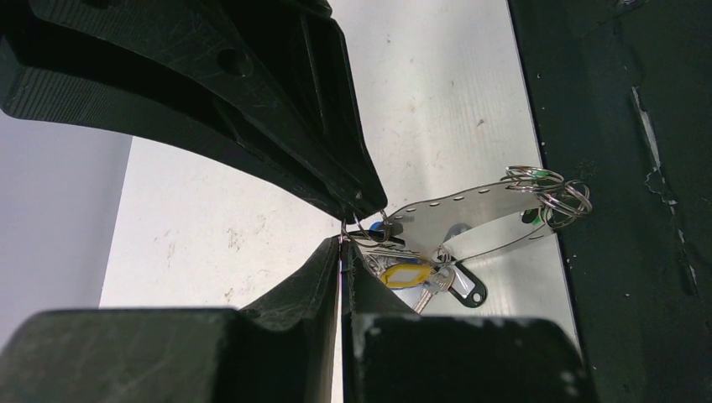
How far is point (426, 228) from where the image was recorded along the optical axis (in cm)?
16.5

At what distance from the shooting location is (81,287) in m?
0.641

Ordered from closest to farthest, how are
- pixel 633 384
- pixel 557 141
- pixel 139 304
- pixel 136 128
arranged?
pixel 136 128
pixel 633 384
pixel 557 141
pixel 139 304

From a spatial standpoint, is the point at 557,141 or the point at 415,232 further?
the point at 557,141

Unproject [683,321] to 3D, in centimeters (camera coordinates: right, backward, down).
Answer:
(18.3, -20.0, 6.5)

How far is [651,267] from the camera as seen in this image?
21.4cm

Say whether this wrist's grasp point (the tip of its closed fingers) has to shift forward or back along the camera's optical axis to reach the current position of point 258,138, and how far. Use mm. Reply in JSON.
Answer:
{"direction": "back", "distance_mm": 23}

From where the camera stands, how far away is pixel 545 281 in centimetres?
24.5

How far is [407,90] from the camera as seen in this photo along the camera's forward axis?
0.354 m

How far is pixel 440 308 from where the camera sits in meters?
0.281

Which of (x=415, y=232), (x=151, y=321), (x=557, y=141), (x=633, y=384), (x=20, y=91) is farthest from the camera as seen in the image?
(x=557, y=141)

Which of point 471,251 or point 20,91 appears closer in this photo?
point 20,91

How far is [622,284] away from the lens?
0.722ft

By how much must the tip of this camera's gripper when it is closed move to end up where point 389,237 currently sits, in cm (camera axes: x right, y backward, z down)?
(2.1, -1.5, -0.3)

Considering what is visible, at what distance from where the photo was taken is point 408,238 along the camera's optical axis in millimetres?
172

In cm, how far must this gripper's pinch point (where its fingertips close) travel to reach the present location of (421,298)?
16.2

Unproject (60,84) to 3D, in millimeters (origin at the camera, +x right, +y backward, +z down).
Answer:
(-75, -91, -31)

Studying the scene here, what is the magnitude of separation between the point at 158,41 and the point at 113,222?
0.734 meters

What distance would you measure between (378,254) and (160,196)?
1.743 feet

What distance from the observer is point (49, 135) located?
64.3 centimetres

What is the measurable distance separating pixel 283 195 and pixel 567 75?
0.296 m

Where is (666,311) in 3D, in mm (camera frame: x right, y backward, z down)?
(179, -205, 61)

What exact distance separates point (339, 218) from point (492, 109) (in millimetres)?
208

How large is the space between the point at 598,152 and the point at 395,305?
23.5 centimetres

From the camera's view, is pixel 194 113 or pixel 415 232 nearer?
pixel 194 113

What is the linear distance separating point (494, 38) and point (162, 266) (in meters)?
0.517

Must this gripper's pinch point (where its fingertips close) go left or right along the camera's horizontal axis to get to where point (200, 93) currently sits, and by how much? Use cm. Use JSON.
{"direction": "left", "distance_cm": 4.5}
